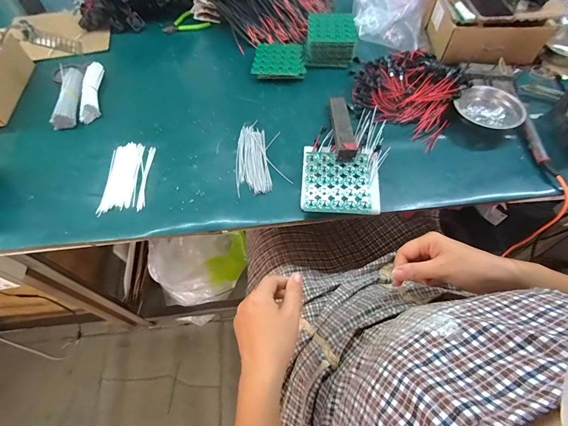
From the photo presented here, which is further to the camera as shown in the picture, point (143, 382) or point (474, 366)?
point (143, 382)

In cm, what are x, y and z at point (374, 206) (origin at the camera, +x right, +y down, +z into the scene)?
(14.8, -1.1, 50.3)

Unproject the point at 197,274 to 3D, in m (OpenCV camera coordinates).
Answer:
(-0.239, 0.172, 0.853)

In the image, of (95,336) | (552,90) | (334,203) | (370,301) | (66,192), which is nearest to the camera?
(370,301)

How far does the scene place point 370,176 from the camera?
0.53m

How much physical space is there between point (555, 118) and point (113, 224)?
0.85 metres

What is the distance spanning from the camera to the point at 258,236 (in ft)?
2.05

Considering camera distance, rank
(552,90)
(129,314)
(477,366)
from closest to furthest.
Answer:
(477,366), (552,90), (129,314)

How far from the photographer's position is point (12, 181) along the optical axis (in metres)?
0.57

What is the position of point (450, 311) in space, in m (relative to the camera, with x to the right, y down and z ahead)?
(0.151, 0.089, 0.278)

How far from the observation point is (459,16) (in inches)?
26.39

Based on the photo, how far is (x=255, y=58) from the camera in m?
0.73

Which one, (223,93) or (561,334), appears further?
(223,93)

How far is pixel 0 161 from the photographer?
59.9cm

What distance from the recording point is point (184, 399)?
1.00m

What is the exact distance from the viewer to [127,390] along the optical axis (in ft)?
3.29

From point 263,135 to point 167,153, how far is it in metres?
0.19

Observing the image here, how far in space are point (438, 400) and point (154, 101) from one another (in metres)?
0.71

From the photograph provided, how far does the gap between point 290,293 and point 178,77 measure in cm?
59.3

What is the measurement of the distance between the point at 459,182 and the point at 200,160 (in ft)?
1.58

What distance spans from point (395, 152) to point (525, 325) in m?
0.40

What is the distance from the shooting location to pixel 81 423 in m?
0.96
